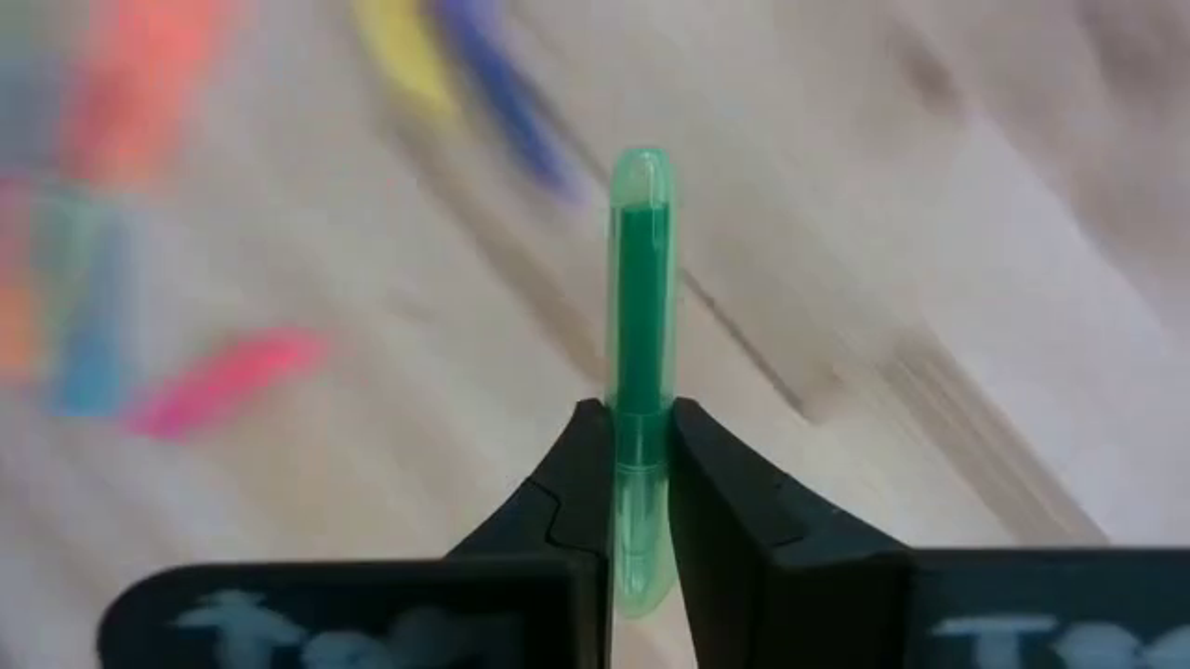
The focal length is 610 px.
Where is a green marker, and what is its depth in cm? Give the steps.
Location: (642, 259)
Endpoints: (608, 382), (671, 383)
Span in pixels = √((671 − 608)² + (383 − 382)²) = 63 px
Real span ≈ 1.0 cm
Distance from the camera = focal length × real span ÷ span in pixels = 610 × 1.0 ÷ 63 = 9.7 cm
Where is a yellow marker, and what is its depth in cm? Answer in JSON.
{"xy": [395, 52], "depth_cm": 18.8}
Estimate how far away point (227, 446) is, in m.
0.230
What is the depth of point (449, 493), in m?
0.212
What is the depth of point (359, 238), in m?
0.203
